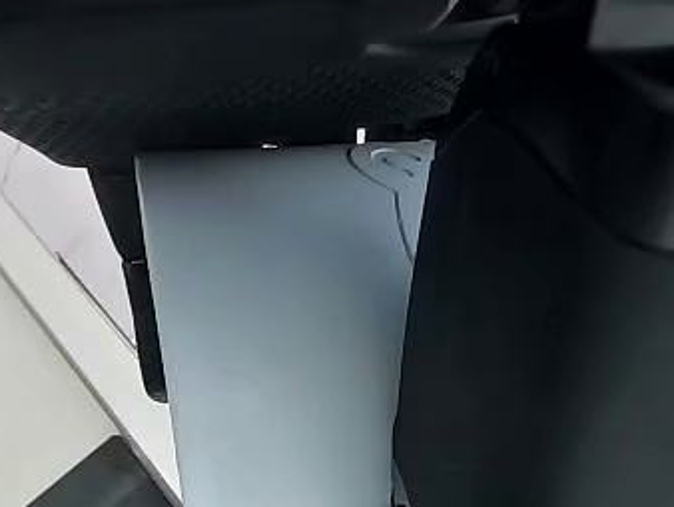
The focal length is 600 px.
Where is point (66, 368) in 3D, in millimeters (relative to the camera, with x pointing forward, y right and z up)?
(484, -227, -96)

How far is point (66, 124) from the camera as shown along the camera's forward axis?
69 mm

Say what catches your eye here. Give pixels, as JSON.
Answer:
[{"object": "mug wall", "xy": [272, 358]}]

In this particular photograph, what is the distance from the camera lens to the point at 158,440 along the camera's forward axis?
440 mm

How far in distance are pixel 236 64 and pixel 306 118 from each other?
0.049 ft

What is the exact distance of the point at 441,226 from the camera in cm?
6.7

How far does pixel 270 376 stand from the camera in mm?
76

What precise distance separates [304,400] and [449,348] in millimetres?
21

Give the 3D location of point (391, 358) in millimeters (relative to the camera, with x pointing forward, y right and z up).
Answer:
(79, 7, -14)

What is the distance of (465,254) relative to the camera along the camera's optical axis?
63 millimetres

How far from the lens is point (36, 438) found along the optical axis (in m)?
0.454

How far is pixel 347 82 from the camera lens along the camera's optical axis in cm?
6.9

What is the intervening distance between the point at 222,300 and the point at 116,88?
0.094ft

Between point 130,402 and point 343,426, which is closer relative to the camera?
point 343,426

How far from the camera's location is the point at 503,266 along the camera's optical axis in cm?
5.8

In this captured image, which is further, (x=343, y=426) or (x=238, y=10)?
(x=343, y=426)

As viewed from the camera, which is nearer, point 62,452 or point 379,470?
point 379,470
